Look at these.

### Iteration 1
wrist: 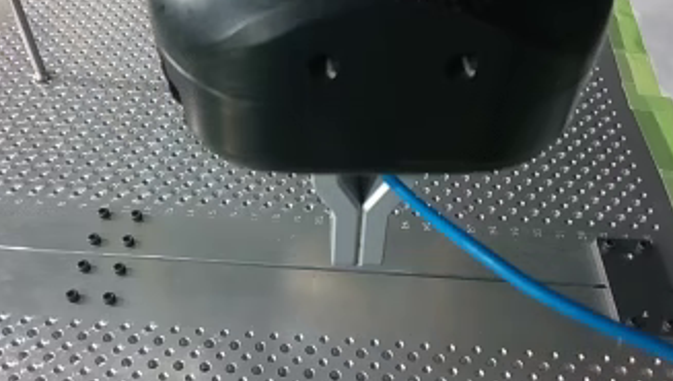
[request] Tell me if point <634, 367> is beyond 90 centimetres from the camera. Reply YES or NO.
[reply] NO
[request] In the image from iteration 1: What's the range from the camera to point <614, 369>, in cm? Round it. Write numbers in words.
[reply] forty-nine centimetres

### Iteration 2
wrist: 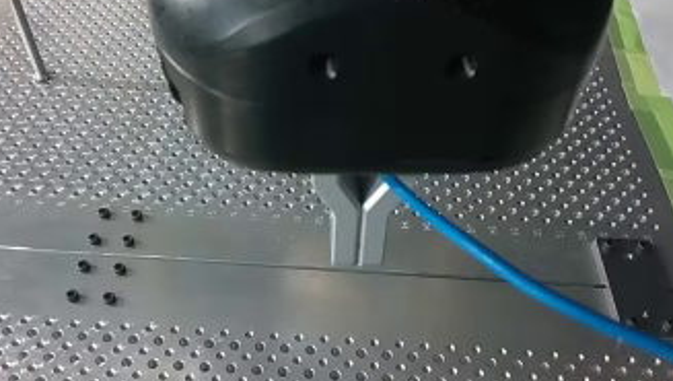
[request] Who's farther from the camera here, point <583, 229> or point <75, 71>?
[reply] point <75, 71>
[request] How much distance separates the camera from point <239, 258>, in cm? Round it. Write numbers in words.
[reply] fifty-four centimetres
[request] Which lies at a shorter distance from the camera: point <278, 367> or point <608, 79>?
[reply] point <278, 367>
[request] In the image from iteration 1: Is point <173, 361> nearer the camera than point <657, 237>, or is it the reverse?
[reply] point <173, 361>
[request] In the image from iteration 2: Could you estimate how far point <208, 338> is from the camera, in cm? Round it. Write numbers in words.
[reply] forty-nine centimetres

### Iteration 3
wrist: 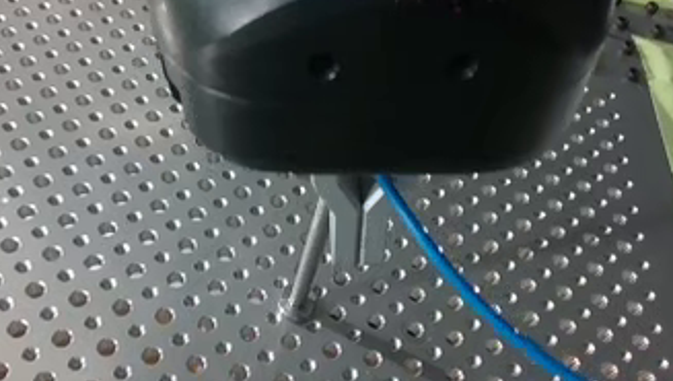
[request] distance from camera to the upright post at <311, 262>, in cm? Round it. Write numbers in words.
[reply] twenty-seven centimetres
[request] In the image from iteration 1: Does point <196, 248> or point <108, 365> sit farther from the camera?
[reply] point <196, 248>
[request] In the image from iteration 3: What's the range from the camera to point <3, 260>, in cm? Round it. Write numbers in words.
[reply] twenty-nine centimetres

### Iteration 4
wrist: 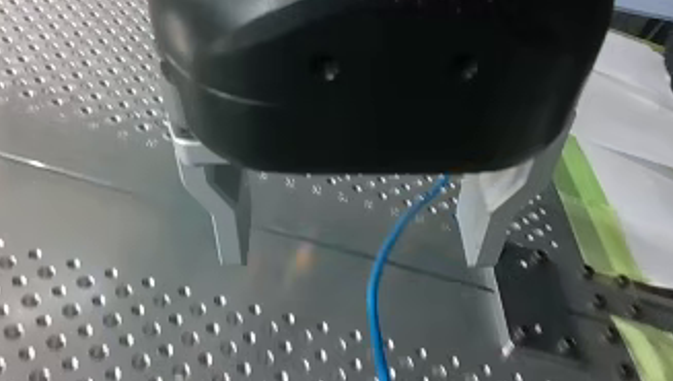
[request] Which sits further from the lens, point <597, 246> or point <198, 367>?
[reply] point <597, 246>
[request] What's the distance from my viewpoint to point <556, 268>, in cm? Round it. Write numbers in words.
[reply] forty-seven centimetres

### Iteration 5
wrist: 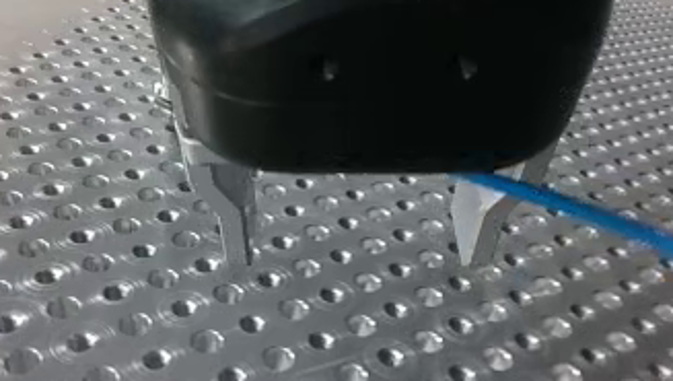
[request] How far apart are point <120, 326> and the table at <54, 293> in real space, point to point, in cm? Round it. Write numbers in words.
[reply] two centimetres
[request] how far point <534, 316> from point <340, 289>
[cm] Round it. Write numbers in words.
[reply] six centimetres

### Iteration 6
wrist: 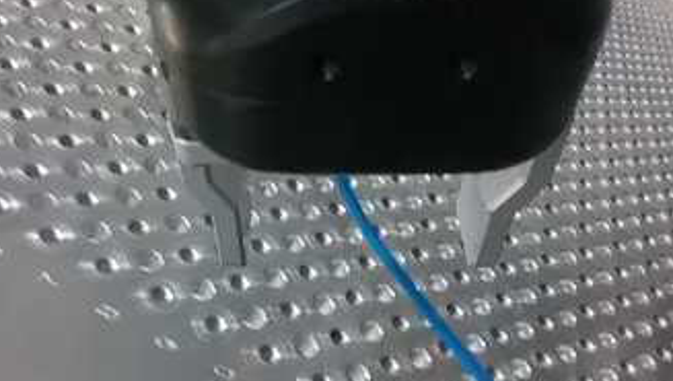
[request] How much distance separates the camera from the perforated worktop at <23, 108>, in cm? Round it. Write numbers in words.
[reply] twenty-three centimetres
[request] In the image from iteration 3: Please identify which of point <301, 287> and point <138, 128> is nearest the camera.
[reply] point <301, 287>
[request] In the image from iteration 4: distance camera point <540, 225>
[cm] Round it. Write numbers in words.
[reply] fifty-one centimetres
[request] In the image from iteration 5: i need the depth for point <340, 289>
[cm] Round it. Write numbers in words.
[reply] nineteen centimetres
